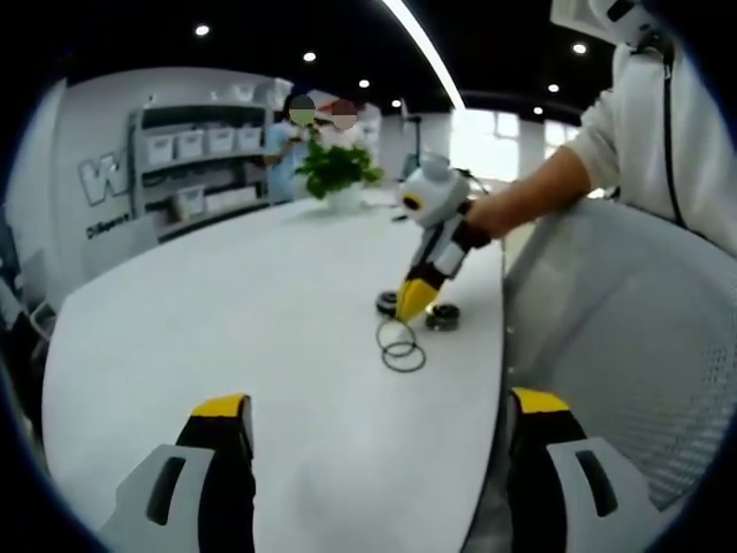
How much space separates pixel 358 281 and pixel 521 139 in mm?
5375

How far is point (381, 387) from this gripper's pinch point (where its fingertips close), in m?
0.092

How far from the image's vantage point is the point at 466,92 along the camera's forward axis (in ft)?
10.862

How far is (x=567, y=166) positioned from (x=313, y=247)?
1.745 ft

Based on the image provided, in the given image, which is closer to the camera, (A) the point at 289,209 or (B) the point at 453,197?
(B) the point at 453,197

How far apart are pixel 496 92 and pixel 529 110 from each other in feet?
3.441

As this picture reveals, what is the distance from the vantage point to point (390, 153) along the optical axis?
4.821m

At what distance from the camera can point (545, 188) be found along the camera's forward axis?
0.830 feet

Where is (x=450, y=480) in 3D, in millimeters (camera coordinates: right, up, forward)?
(50, -133, 118)

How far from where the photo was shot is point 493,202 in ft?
0.894

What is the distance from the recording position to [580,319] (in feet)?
0.569

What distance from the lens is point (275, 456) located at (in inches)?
5.24

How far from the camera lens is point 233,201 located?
2.225m

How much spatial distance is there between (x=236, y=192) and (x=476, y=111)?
4.793m

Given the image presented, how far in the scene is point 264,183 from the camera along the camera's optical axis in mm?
2718

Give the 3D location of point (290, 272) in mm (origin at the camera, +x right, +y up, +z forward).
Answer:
(-155, 17, 430)

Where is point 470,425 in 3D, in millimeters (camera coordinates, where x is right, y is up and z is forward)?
(74, -113, 159)

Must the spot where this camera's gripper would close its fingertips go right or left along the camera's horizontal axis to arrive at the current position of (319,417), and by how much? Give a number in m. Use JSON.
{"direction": "left", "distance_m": 0.048}

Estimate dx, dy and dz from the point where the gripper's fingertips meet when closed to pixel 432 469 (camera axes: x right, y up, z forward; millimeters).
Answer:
(35, -69, 13)

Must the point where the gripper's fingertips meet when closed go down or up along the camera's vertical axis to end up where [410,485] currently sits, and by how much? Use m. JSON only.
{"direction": "down", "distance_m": 0.074}

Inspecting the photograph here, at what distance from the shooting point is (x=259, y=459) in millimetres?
129

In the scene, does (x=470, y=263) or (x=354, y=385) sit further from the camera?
(x=470, y=263)

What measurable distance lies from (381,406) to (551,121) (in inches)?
230.72

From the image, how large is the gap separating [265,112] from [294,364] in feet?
9.055

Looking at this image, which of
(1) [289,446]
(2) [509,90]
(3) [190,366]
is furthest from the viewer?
(2) [509,90]

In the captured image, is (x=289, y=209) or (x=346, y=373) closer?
(x=346, y=373)

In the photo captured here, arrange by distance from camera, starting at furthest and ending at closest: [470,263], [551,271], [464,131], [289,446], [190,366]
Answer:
[464,131]
[470,263]
[551,271]
[190,366]
[289,446]
